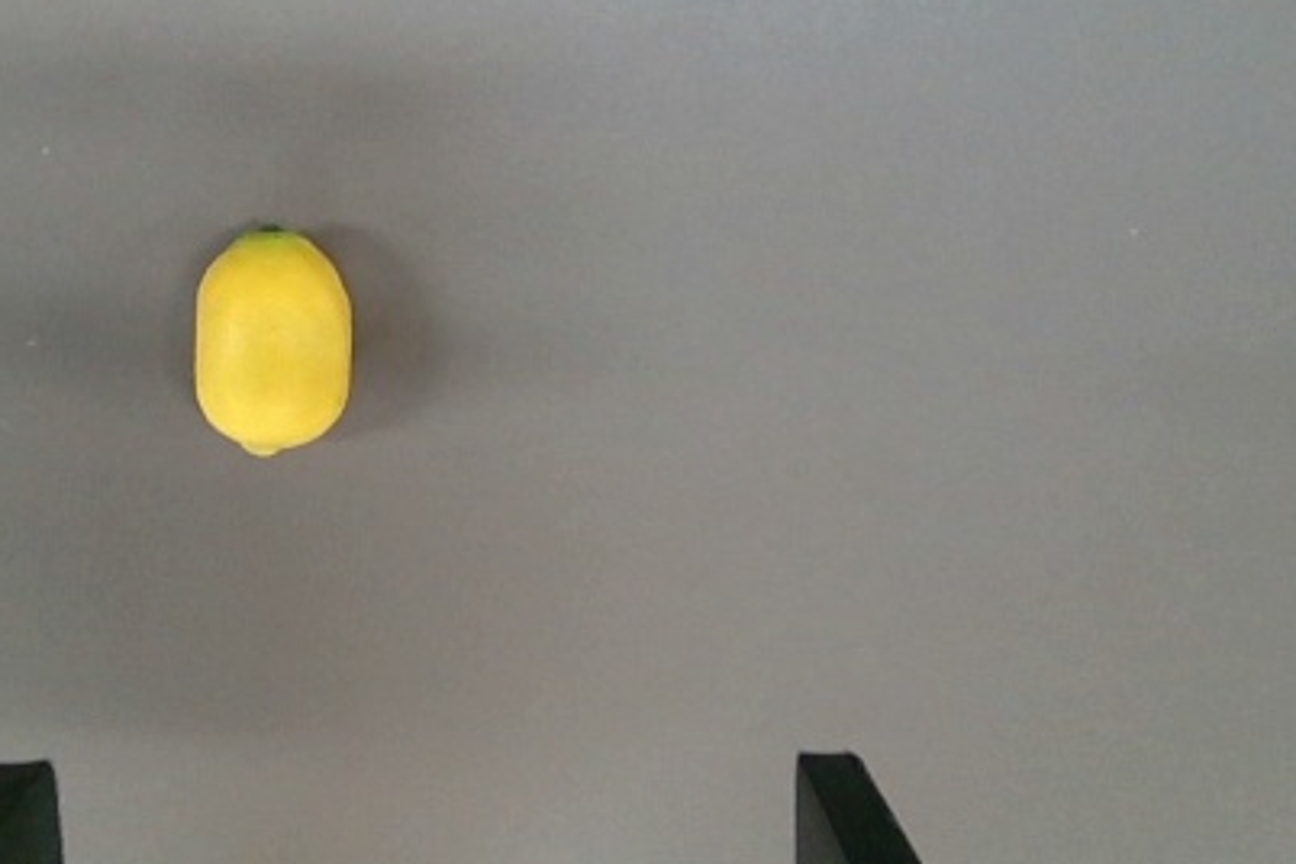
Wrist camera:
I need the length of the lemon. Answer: ~0.087 m
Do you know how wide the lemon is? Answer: ~0.058 m
